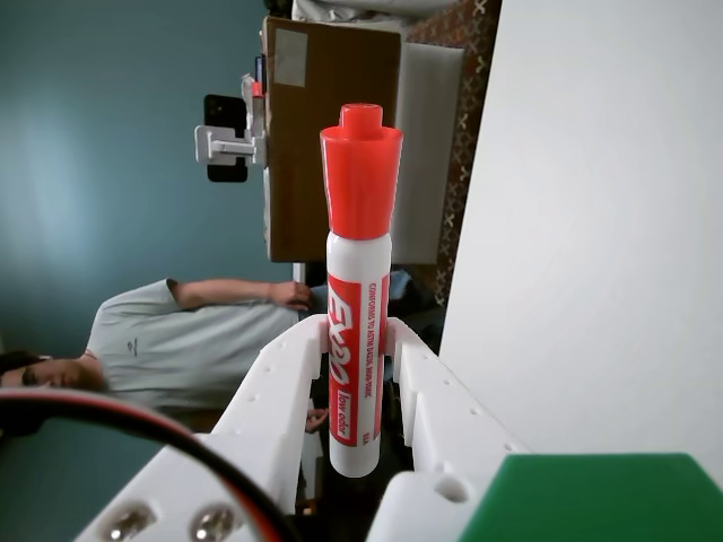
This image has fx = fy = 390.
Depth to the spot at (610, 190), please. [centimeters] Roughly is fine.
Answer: The camera is 27 cm from the spot at (610, 190).
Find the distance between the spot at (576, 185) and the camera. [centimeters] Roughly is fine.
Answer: 30 cm.
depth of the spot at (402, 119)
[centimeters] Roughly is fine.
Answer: That's 77 cm.
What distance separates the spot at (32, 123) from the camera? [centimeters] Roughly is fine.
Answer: Estimated at 226 cm.
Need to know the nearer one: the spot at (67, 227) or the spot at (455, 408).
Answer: The spot at (455, 408), it seems.
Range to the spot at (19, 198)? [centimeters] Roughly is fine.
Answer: I'd estimate 235 cm.
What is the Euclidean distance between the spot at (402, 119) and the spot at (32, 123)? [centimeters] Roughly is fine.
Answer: I'd say 255 cm.
